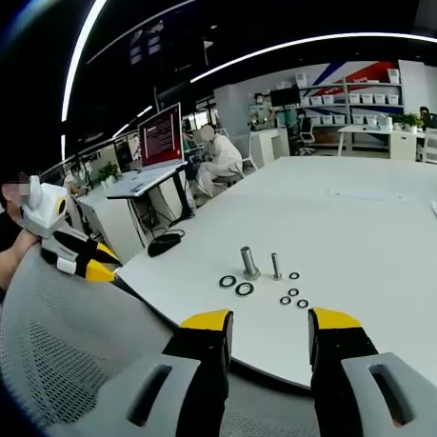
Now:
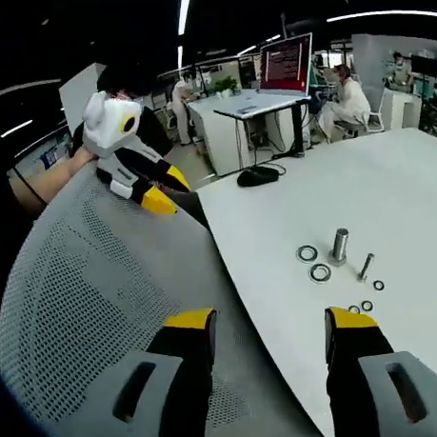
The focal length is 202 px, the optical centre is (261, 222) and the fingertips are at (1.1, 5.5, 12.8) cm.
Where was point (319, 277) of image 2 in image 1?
[245, 292]
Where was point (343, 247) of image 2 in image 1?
[251, 261]
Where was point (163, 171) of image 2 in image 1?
[93, 248]
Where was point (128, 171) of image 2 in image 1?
[67, 249]
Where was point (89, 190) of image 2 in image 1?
[40, 271]
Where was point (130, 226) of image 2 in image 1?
[81, 299]
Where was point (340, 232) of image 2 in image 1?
[243, 250]
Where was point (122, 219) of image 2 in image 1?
[72, 294]
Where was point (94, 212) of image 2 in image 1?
[49, 290]
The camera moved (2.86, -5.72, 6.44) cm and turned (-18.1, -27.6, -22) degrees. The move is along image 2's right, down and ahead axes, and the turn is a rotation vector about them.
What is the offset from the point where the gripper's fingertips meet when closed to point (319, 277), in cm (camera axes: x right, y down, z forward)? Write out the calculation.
Match in image 1: (245, 292)
Lens distortion: small
Without the rotation = (245, 292) rotated by (18.1, 27.6, 22) degrees = (330, 236)
Disparity in y = 236 - 277 = -41 px
Pixels from centre = 236 - 222 = 14 px
Depth = (focal length * move down - pixels from centre * move ahead) / disparity = (202 * (-5.72) - 14 * 6.44) / (-41) = (-1155.44 - 90.16) / (-41) = -1245.6 / (-41) = 30.4 cm
Right of the camera: about 9.3 cm
Down from the camera: about 8.8 cm
Offset = (right, down, depth) - fingertips = (9.3, 8.8, 30.4) - (1.1, 5.5, 12.8) = (8.2, 3.3, 17.6) cm
Is that point where the fingertips would close? no
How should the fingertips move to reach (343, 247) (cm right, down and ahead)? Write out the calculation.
Match in image 1: (251, 261)
Lens distortion: small
Without the rotation = (251, 261) rotated by (18.1, 27.6, 22) degrees = (349, 210)
Disparity in y = 210 - 247 = -37 px
Pixels from centre = 210 - 222 = -12 px
Depth = (focal length * move down - pixels from centre * move ahead) / disparity = (202 * (-5.72) - (-12) * 6.44) / (-37) = (-1155.44 - (-77.28)) / (-37) = -1078.16 / (-37) = 29.1 cm
Right of the camera: about 12.7 cm
Down from the camera: about 3.8 cm
Offset = (right, down, depth) - fingertips = (12.7, 3.8, 29.1) - (1.1, 5.5, 12.8) = (11.6, -1.7, 16.3) cm
Is that point where the fingertips would close? no
